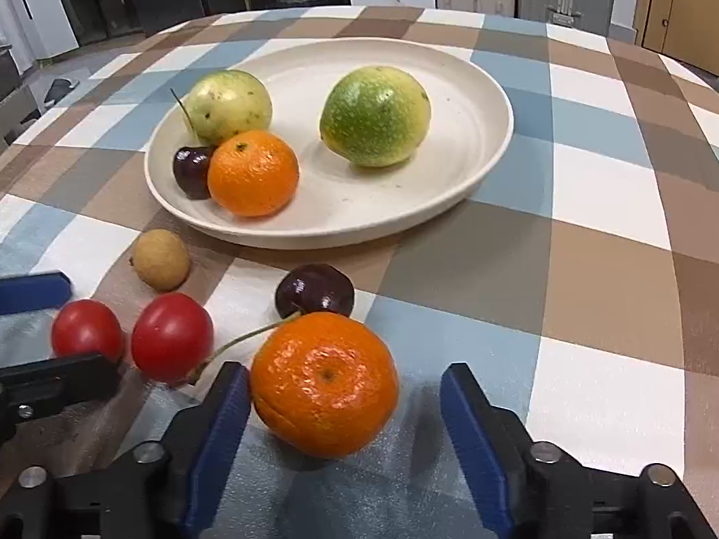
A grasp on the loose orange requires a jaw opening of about 0.048 metres.
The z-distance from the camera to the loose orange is 0.124 metres.
